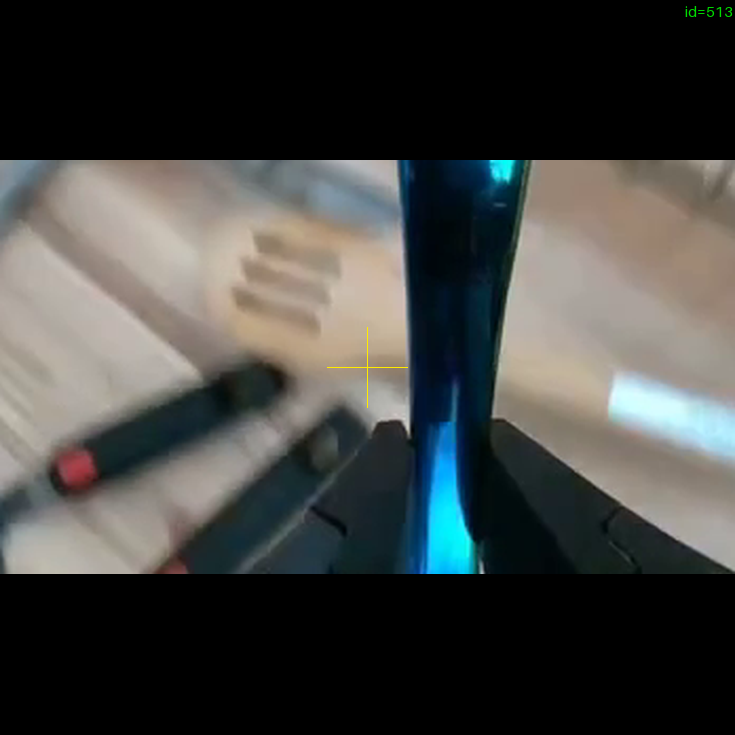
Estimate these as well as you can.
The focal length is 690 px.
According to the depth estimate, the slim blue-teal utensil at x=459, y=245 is 8 centimeters from the camera.
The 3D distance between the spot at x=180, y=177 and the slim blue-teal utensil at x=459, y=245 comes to 26 centimeters.
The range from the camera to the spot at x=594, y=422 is 25 centimeters.
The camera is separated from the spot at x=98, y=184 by 32 centimeters.
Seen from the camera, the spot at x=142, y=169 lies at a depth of 31 centimeters.
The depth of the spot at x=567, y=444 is 26 centimeters.
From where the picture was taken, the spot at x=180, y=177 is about 31 centimeters away.
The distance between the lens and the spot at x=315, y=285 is 29 centimeters.
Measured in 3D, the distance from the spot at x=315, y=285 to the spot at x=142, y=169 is 10 centimeters.
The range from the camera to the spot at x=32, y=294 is 34 centimeters.
